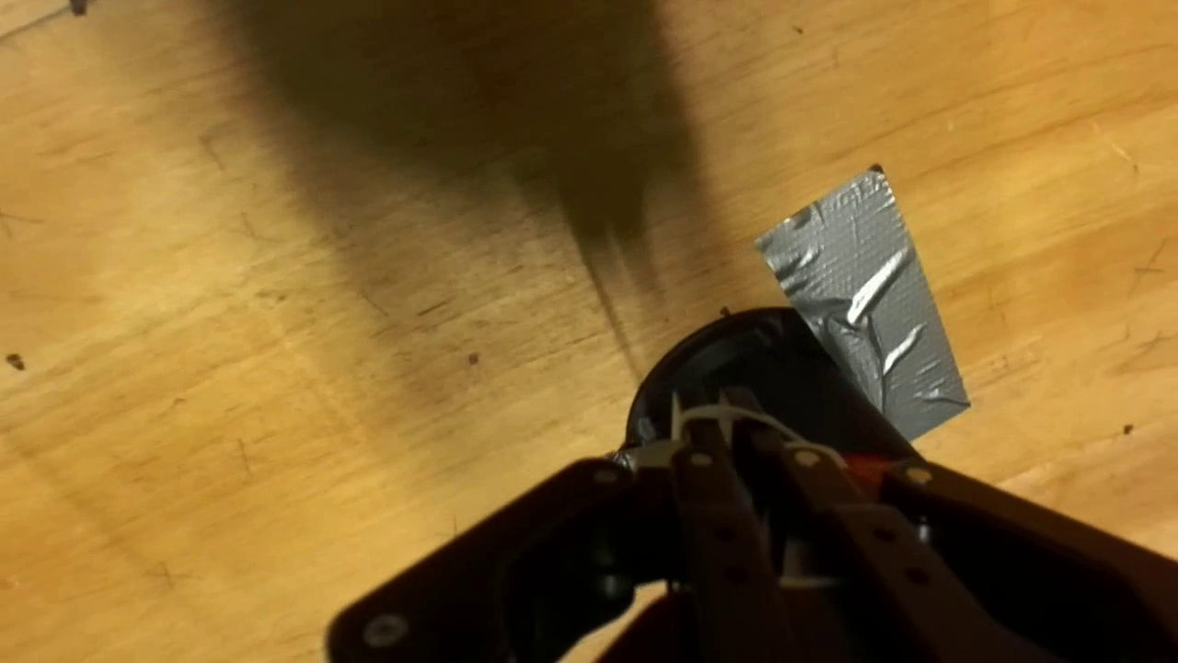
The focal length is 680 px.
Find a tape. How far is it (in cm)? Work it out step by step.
Location: (874, 304)
Edge pixels: (822, 345), (928, 282)
Size in pixels = √((928 − 822)² + (345 − 282)²) = 123 px
Physical size ≈ 4.6 cm
Depth = focal length × physical size ÷ size in pixels = 680 × 4.6 ÷ 123 = 25.4 cm
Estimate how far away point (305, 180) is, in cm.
20.7
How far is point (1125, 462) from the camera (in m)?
0.324
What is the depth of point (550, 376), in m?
0.253
